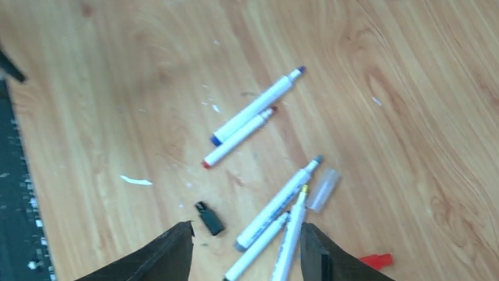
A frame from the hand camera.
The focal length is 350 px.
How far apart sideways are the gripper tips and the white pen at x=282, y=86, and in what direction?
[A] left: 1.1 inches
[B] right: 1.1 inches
[B]
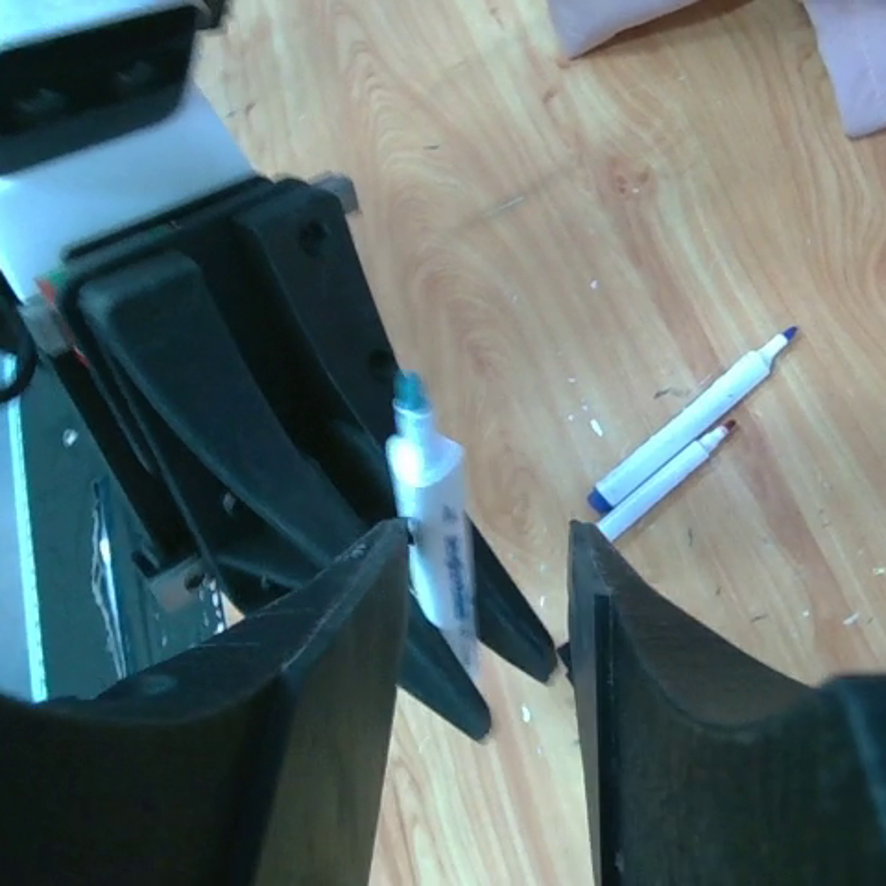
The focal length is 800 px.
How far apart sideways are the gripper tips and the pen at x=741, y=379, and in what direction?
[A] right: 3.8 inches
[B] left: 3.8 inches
[A]
